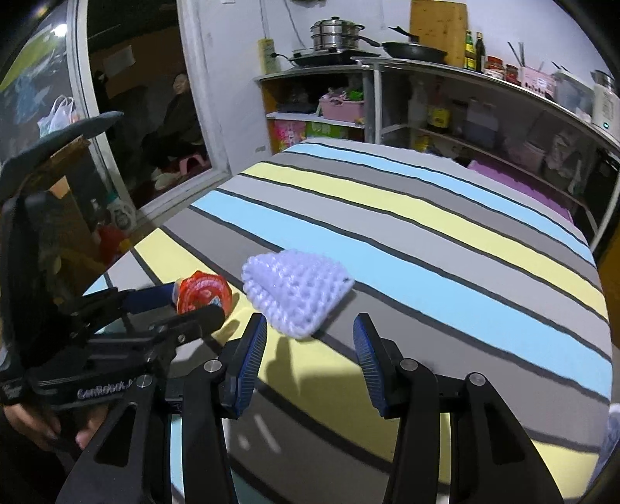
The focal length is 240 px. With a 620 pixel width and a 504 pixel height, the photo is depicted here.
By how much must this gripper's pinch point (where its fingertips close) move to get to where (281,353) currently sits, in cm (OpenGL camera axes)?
(-1.9, -2.5, -2.1)

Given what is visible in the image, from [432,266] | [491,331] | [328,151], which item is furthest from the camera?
[328,151]

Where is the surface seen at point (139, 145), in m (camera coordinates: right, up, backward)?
(-1.332, 0.903, -1.370)

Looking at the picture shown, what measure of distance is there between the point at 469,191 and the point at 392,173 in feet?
0.378

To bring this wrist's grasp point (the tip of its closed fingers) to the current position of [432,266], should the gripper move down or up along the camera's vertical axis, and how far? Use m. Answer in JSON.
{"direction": "up", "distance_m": 0.031}

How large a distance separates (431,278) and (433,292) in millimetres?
14

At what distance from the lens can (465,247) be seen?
19.7 centimetres

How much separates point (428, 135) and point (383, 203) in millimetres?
1053

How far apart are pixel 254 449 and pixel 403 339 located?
0.119 meters

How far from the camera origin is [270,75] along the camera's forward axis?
975mm

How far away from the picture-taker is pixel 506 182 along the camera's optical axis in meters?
0.677

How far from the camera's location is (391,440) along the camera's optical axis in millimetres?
101

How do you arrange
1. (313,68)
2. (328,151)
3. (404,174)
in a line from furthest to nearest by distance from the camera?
(313,68)
(328,151)
(404,174)

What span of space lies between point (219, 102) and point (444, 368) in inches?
55.17

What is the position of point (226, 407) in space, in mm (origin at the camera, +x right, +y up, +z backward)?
(-26, -46, -62)

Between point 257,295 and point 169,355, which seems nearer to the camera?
point 169,355

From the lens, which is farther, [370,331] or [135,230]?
[135,230]

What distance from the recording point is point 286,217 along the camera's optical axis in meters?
0.257

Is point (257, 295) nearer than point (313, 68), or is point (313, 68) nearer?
point (257, 295)

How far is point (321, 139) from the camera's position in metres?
0.435

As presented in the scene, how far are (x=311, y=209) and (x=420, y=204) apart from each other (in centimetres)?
12.9

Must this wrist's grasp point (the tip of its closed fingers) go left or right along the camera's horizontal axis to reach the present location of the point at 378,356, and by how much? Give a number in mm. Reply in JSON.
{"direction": "right", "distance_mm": 26}

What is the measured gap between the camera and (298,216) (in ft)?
0.844

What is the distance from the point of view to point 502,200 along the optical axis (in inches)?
9.72

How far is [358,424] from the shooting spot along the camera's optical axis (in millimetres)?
112

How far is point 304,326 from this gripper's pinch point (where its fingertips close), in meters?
0.009

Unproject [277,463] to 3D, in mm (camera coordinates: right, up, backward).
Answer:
(-17, -115, -97)
